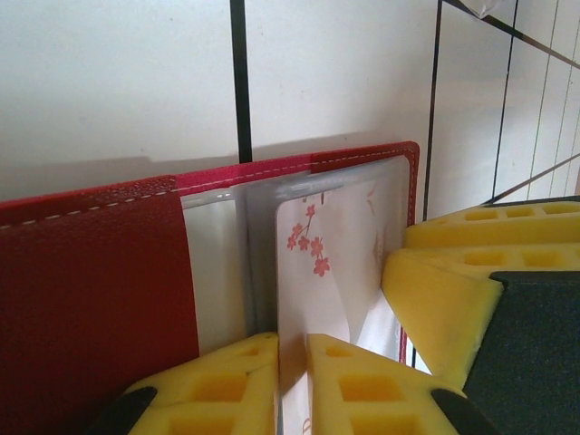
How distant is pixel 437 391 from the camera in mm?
63

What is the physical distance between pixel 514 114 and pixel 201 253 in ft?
0.799

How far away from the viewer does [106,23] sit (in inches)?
2.36

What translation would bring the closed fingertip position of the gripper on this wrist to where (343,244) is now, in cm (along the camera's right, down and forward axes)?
(1.5, -2.7, 1.0)

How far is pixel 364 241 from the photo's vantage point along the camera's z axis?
11.2cm

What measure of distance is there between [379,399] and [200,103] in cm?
7.0

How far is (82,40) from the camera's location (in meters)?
0.058

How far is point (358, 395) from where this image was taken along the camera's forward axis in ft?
0.235

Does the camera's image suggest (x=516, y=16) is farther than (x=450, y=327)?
Yes

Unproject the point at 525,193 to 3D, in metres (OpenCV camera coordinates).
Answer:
(0.196, -0.022, 0.293)

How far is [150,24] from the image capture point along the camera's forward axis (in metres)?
0.065

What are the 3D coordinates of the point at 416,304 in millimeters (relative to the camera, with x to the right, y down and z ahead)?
(38, 25, 105)

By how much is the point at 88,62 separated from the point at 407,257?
0.311 ft

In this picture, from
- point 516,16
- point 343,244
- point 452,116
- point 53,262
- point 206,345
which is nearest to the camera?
point 53,262

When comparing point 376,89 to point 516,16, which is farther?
point 516,16

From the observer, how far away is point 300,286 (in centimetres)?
9.1

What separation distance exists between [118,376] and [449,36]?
168mm

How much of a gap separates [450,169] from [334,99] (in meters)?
0.096

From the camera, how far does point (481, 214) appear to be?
0.131 m

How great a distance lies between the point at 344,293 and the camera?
10.7 centimetres

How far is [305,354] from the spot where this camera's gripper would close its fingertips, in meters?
0.004

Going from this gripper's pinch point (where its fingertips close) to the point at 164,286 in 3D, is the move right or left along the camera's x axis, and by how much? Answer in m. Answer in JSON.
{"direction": "left", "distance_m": 0.026}

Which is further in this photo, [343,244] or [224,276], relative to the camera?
[343,244]

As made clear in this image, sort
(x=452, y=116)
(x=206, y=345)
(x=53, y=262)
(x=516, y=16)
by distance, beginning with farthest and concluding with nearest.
1. (x=516, y=16)
2. (x=452, y=116)
3. (x=206, y=345)
4. (x=53, y=262)

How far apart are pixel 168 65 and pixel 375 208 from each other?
74 millimetres

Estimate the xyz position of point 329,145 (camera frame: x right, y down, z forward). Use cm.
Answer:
(1.2, -2.2, 10.6)

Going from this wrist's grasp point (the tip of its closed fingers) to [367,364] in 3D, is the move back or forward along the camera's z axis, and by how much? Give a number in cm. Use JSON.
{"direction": "back", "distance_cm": 2.1}
